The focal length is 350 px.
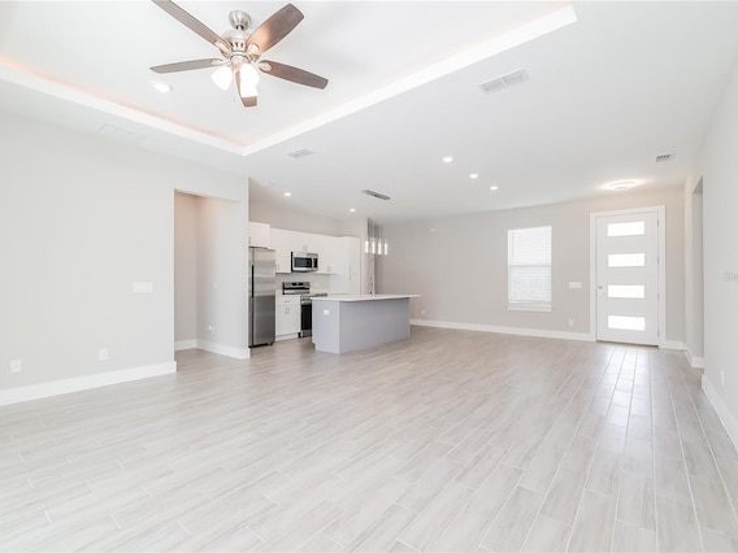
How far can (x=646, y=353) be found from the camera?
5.78 meters

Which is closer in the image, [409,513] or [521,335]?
[409,513]

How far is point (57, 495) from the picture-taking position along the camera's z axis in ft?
6.25

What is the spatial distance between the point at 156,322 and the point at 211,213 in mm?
2133

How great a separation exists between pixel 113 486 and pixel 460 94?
148 inches

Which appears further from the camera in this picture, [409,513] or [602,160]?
[602,160]

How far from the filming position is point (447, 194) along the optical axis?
655 centimetres

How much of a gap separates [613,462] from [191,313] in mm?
6174

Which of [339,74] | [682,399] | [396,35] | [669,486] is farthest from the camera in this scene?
[682,399]

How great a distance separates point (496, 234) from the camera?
8.07 meters

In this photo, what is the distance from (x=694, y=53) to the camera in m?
2.59

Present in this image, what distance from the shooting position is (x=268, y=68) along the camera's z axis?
243 cm

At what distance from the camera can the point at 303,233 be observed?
25.7ft

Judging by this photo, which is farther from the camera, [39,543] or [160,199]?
[160,199]

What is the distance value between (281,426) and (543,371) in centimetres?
347

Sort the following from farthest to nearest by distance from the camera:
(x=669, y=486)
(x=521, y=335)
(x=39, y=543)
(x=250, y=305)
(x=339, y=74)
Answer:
(x=521, y=335), (x=250, y=305), (x=339, y=74), (x=669, y=486), (x=39, y=543)

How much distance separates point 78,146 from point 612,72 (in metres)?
5.23

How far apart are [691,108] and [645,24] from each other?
1.70m

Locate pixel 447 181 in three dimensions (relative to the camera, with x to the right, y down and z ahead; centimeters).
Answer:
(125, -154, 571)

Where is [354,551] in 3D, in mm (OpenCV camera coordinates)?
(-70, 1224, 1556)

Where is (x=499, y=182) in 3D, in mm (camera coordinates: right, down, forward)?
(2096, -1521, 5757)

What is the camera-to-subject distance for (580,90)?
9.91ft

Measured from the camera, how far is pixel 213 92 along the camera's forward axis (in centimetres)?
326
